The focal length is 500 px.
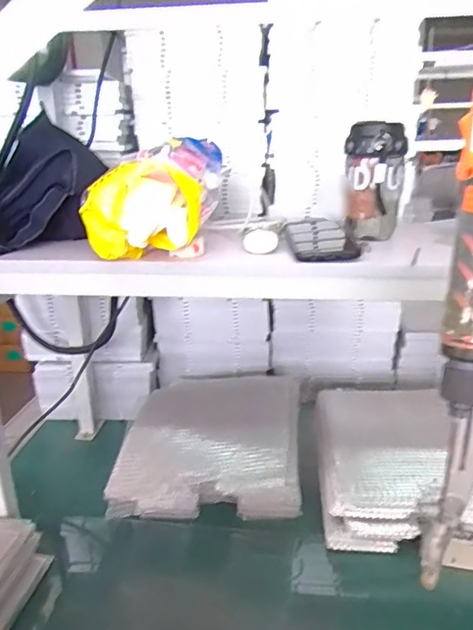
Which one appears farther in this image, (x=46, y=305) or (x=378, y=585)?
(x=46, y=305)

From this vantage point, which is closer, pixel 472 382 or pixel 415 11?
pixel 472 382

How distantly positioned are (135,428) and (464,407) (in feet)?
2.09

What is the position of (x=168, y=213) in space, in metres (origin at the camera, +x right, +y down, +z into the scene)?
(-0.080, -0.119, 0.586)

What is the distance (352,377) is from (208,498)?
18.42 inches

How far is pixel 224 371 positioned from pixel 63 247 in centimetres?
51.9

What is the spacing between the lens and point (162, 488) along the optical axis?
29.28 inches

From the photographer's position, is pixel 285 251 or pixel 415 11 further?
pixel 415 11

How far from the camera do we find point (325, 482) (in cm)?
82.8

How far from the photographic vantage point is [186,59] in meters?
0.91

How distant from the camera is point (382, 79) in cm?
92.1

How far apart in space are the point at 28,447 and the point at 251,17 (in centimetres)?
95.6

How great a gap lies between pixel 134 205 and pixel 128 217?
15mm

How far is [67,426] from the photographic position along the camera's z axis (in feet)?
3.64

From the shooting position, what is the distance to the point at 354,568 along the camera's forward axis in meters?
0.77

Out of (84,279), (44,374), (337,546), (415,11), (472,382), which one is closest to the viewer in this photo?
(472,382)

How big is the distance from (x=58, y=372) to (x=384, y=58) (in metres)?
0.90

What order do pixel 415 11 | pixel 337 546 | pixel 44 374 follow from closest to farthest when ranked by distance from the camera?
pixel 337 546
pixel 415 11
pixel 44 374

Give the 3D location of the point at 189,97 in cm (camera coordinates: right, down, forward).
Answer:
(-8.9, -41.2, 94.0)

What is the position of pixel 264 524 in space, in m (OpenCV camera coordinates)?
(0.048, 0.354, 0.838)

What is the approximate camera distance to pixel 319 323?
3.630ft

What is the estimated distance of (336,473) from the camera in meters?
0.82

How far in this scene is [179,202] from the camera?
0.60 metres
